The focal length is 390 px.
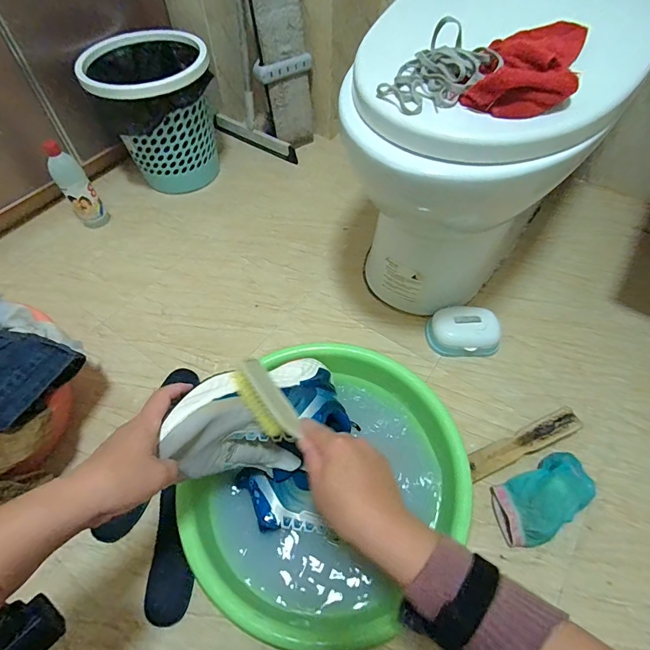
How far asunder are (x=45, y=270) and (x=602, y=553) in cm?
115.2

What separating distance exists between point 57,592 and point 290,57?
1109 millimetres

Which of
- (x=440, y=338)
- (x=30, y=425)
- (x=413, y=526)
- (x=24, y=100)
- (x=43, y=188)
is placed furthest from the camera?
(x=43, y=188)

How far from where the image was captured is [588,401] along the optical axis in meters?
0.702

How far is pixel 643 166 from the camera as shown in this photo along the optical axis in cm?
90.5

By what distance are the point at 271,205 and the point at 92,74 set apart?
462 millimetres

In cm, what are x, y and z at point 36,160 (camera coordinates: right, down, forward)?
(-65.5, -37.4, 89.6)

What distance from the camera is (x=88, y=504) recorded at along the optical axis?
1.020 feet

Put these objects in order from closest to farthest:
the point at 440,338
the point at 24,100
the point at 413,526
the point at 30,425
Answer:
the point at 413,526 → the point at 30,425 → the point at 440,338 → the point at 24,100

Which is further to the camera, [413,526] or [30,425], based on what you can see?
[30,425]

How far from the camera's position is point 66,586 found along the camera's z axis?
1.816 feet

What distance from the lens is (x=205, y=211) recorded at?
3.161 feet

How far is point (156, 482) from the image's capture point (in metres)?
0.353

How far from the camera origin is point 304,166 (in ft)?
3.434

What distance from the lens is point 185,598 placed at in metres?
0.529

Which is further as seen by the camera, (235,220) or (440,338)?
(235,220)

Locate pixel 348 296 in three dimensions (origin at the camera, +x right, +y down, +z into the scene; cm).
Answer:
(4.9, -5.9, 83.0)

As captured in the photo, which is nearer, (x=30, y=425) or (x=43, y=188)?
(x=30, y=425)

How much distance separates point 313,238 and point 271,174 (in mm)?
249

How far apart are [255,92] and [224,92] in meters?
0.110

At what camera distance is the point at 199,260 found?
2.872ft

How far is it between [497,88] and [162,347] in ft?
2.190

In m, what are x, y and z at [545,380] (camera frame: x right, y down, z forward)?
(0.409, 0.103, 0.730)
